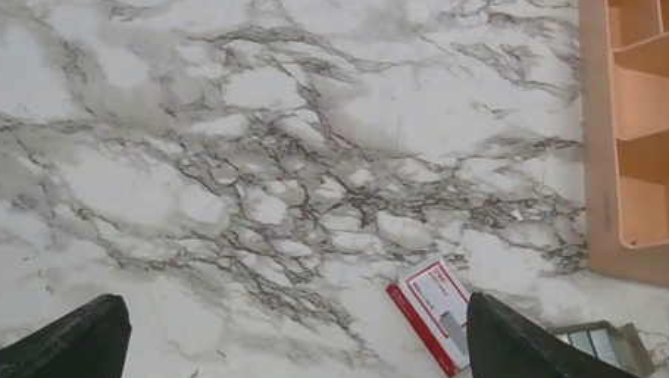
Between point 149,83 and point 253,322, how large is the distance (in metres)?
0.193

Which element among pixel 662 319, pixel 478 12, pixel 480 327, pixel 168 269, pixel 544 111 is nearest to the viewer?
pixel 480 327

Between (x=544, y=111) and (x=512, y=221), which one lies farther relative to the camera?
(x=544, y=111)

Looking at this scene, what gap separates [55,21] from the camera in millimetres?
474

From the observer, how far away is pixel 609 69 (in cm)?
46.9

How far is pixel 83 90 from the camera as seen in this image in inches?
17.62

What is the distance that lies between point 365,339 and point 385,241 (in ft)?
0.224

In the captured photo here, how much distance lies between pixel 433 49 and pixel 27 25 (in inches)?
12.02

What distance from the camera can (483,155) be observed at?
466mm

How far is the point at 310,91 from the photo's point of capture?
0.472m

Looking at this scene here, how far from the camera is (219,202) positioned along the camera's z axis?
1.376 ft

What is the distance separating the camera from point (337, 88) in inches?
18.81

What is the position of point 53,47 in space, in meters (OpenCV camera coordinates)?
(-0.203, -0.101, 0.462)

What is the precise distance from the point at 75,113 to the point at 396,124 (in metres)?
0.225

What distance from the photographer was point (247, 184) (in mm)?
429

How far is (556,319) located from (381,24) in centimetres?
26.2

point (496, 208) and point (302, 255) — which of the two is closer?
point (302, 255)

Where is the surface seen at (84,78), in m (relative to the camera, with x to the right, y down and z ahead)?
(-0.177, -0.078, 0.453)

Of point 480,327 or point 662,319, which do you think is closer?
point 480,327

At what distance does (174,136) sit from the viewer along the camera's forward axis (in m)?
0.439

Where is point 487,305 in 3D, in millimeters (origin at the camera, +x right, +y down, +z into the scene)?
(33, 25, 135)

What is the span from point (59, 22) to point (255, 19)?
5.68 inches

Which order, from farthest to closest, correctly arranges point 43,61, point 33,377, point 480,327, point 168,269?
point 43,61 > point 168,269 > point 480,327 > point 33,377
